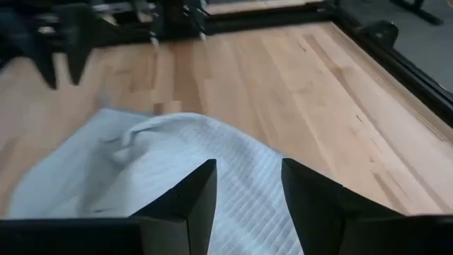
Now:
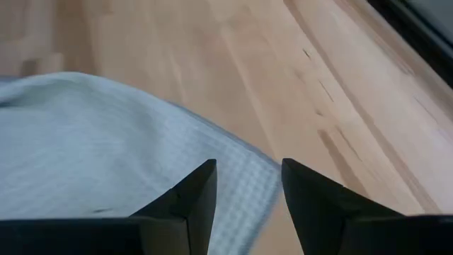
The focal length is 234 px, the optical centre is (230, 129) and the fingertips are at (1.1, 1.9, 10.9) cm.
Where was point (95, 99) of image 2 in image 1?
[209, 133]
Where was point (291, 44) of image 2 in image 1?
[346, 111]
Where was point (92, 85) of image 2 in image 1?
[207, 123]
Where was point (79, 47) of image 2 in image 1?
[192, 98]
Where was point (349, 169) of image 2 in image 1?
[399, 202]
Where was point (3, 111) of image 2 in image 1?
[148, 134]
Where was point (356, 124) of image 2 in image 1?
[403, 171]
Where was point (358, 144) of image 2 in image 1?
[405, 185]
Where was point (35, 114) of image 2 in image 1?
[169, 140]
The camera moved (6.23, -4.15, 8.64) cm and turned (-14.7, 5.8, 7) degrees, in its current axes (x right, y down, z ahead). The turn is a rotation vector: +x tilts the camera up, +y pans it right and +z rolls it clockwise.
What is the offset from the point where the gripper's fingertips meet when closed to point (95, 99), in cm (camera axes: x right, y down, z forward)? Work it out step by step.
Same point in image 1: (209, 133)
Lens distortion: small
Without the rotation = (209, 133) rotated by (14.7, -5.8, -7) degrees = (181, 76)
Parallax in x = 181 - 95 = 86 px
Pixels from centre = 181 - 230 = -49 px
Depth = (focal length · move right - pixels from centre · move ahead) / parallax = (234 · 6.23 - (-49) · 8.64) / 86 = (1457.82 - (-423.36)) / 86 = 1881.18 / 86 = 21.9 cm
Right of the camera = (x - centre x) · depth / focal length = (95 - 230) · 21.9 / 234 = -12.6 cm
Down from the camera = (y - centre y) · depth / focal length = (99 - 129) · 21.9 / 234 = -2.8 cm
From the fingertips = (right, down, depth) - fingertips = (-12.6, -2.8, 21.9) - (1.1, 1.9, 10.9) = (-13.7, -4.7, 11.0) cm
If I closed now, would that point be between the fingertips? no
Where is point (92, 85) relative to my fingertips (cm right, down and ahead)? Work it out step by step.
Same point in image 1: (207, 123)
Lens distortion: small
Without the rotation = (207, 123) rotated by (14.7, -5.8, -7) degrees = (177, 65)
Parallax in x = 177 - 92 = 85 px
Pixels from centre = 177 - 230 = -53 px
Depth = (focal length · move right - pixels from centre · move ahead) / parallax = (234 · 6.23 - (-53) · 8.64) / 85 = (1457.82 - (-457.92)) / 85 = 1915.74 / 85 = 22.5 cm
Right of the camera ≈ -13.4 cm
Down from the camera ≈ -4.3 cm
From the fingertips = (right, down, depth) - fingertips = (-13.4, -4.3, 22.5) - (1.1, 1.9, 10.9) = (-14.5, -6.2, 11.6) cm
If I closed now, would that point be between the fingertips? no
